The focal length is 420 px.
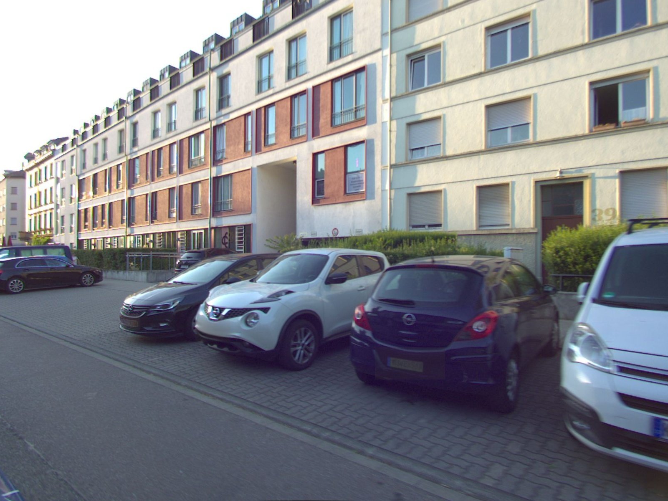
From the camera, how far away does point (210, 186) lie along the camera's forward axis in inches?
1133

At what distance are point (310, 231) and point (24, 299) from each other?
513 inches

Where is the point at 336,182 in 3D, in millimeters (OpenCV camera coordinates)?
(122, -3361, 21173)

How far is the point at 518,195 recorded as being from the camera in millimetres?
15832

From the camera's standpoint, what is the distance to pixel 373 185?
19.6m

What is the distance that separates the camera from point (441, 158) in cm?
1758

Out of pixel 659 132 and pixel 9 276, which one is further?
pixel 9 276

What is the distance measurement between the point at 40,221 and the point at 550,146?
2696 inches

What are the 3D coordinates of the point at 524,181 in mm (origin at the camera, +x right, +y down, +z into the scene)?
(6945, -2438, 15727)

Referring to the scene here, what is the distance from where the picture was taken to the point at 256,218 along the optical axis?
2552 centimetres

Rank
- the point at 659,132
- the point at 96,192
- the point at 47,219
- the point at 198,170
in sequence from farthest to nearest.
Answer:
the point at 47,219 > the point at 96,192 > the point at 198,170 > the point at 659,132

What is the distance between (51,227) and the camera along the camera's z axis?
5619cm

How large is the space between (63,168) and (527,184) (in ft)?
185

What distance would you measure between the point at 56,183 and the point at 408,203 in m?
54.5

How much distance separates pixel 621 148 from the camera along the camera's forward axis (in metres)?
14.0

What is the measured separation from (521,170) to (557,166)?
1.17 m

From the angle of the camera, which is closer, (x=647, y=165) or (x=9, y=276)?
(x=647, y=165)

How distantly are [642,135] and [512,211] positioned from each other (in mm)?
4317

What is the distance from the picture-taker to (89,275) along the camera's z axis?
18071 mm

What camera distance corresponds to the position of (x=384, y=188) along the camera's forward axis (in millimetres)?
19244

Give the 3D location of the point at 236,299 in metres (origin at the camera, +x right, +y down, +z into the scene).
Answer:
(-1.28, 0.63, 5.39)

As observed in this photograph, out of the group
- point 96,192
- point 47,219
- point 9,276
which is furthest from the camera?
point 47,219

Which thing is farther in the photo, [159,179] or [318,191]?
[159,179]
